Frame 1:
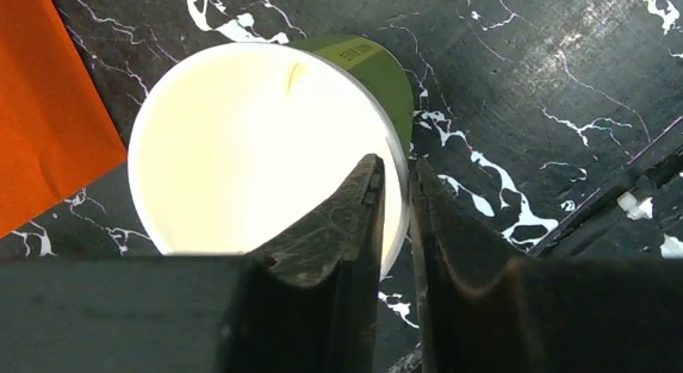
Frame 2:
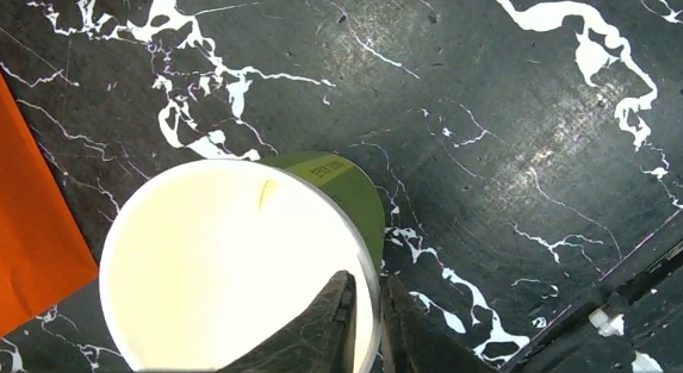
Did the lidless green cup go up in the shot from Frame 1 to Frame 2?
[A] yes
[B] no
B
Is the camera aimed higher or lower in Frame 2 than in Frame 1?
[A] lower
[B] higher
B
